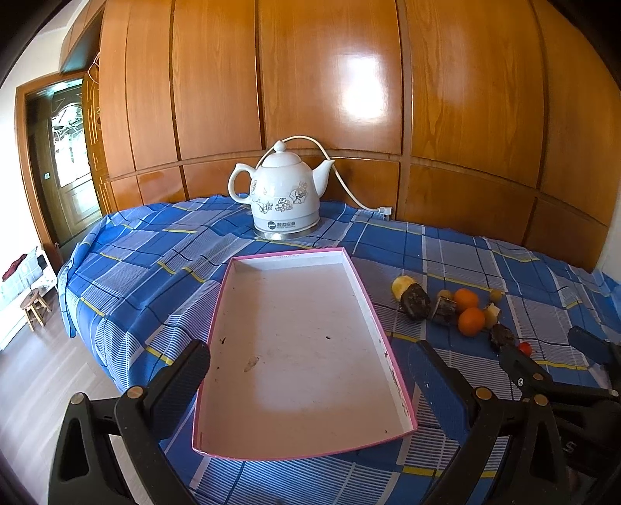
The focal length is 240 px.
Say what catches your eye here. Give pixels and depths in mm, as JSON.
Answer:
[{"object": "empty pink-rimmed tray", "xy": [392, 363], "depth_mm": 210}]

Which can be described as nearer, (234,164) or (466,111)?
(466,111)

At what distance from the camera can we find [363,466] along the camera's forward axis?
15.3 cm

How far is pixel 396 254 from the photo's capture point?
0.431 m

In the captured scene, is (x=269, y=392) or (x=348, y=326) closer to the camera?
(x=269, y=392)

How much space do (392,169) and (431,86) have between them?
0.246 meters

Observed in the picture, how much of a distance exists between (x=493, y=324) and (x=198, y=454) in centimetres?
39.2

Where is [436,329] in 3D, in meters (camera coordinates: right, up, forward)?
(0.171, -0.078, 0.279)

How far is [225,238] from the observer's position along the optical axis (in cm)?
49.5

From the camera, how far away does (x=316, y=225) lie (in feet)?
1.710

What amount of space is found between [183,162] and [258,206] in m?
0.532

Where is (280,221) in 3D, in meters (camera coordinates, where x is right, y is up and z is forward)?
(-0.057, 0.101, 0.474)

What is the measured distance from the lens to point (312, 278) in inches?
14.58

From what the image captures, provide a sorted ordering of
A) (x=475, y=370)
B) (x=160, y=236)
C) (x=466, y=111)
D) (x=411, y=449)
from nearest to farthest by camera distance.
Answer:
(x=411, y=449)
(x=475, y=370)
(x=466, y=111)
(x=160, y=236)

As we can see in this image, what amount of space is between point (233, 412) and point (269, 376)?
56 mm

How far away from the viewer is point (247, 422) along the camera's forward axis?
187mm

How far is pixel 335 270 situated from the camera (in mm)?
384

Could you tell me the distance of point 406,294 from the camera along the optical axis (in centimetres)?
29.3
